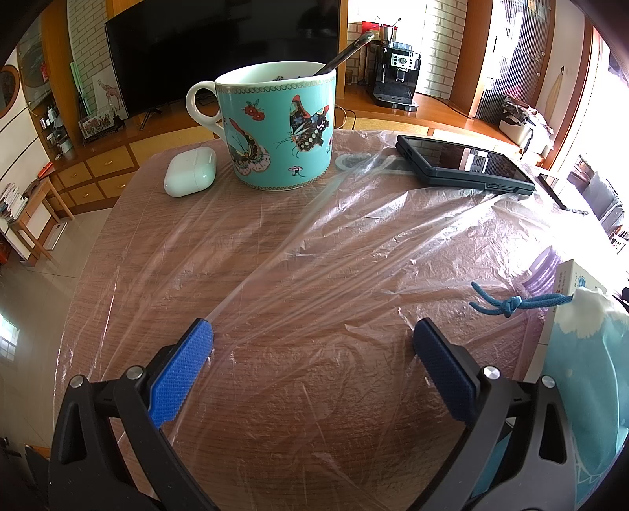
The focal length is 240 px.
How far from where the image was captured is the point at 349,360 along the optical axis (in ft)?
0.338

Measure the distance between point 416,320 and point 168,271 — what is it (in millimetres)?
145

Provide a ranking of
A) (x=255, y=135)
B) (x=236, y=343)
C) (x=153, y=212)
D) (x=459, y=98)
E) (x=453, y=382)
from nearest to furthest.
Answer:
(x=453, y=382)
(x=236, y=343)
(x=255, y=135)
(x=153, y=212)
(x=459, y=98)

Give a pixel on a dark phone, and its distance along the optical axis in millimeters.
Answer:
(468,165), 174 millimeters

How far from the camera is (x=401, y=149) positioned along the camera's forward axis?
0.197 metres

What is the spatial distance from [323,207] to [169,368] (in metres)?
0.129

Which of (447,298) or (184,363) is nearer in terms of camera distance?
(184,363)

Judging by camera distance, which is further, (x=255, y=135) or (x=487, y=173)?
(x=487, y=173)

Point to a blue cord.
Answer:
(515, 303)

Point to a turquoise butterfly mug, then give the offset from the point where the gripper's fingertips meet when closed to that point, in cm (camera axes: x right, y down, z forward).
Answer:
(281,126), offset (-1.8, -11.2, -0.2)

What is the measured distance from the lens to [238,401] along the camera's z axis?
9.1cm

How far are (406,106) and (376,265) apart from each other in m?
1.197

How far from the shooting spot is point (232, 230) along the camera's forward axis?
0.147 metres

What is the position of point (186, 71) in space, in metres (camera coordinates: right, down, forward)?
(-0.646, -0.949, 0.839)

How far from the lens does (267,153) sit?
5.66 inches

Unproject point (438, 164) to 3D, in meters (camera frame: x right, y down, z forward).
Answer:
(0.105, -0.076, 0.170)

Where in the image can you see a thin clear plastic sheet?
(354,252)

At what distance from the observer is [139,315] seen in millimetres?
112

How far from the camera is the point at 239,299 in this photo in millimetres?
120

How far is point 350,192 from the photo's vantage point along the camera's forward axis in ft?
0.545

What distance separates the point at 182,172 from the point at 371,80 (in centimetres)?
128.3
